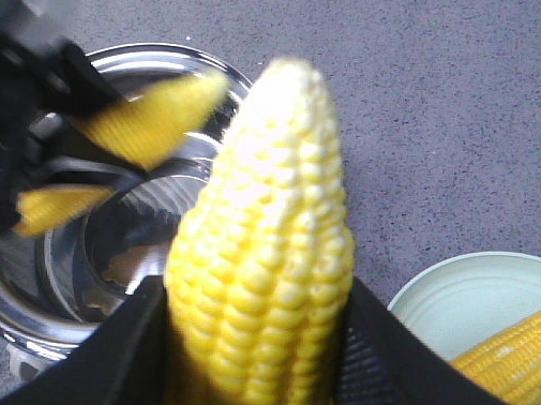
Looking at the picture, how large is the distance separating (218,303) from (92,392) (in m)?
0.031

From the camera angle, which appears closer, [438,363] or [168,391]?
[438,363]

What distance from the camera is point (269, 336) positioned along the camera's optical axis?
0.322 ft

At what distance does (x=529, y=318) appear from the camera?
37.4cm

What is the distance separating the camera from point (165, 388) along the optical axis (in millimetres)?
107

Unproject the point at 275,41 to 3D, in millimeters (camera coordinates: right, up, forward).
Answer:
(6, 176, 571)

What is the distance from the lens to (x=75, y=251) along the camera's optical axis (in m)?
0.435

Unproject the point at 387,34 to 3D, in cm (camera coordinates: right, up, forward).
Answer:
(12.2, 17.6, 55.5)

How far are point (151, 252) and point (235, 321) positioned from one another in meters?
0.372

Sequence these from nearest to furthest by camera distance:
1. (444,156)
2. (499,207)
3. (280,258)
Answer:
(280,258) < (499,207) < (444,156)

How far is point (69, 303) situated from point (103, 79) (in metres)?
0.177

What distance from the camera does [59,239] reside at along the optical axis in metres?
0.426

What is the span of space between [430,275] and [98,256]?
0.270 m

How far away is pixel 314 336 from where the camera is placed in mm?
101

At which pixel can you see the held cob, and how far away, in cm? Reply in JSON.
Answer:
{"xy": [264, 285], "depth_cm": 9.6}

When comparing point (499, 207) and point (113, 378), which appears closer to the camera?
point (113, 378)

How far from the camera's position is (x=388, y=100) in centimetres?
51.8

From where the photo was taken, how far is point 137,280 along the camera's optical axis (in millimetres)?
443
